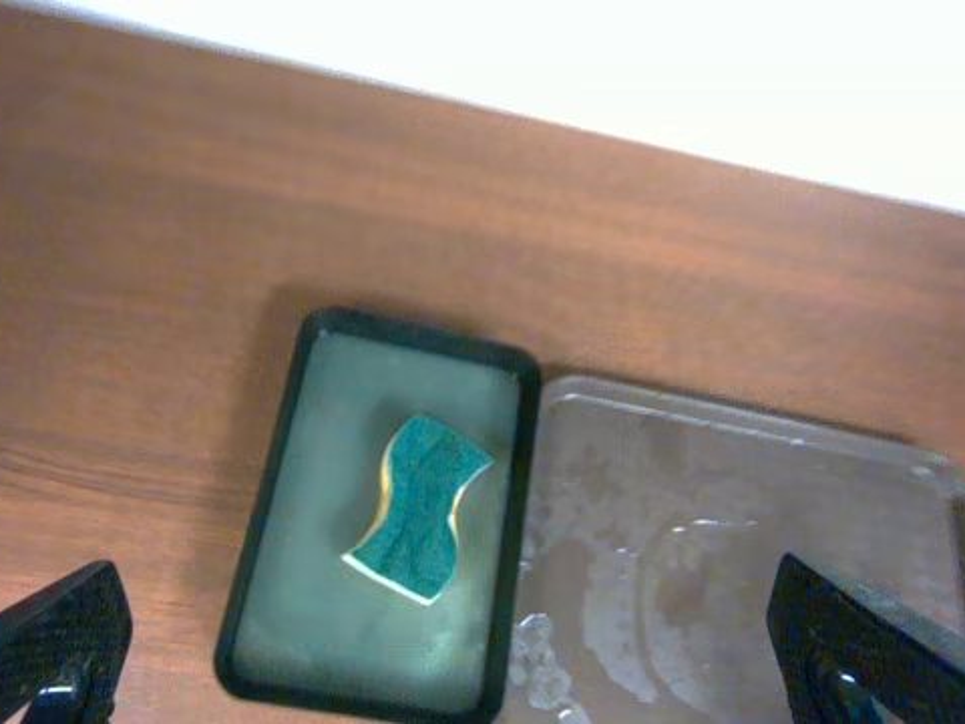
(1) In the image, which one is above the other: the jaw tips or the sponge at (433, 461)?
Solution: The sponge at (433, 461) appears above the jaw tips in the image.
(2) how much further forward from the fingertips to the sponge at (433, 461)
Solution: About 32.0 cm.
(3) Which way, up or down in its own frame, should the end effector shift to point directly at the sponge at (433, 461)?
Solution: Move down.
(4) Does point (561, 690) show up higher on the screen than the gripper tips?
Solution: No.
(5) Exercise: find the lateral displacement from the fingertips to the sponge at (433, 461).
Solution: Should be 1.5 cm left.
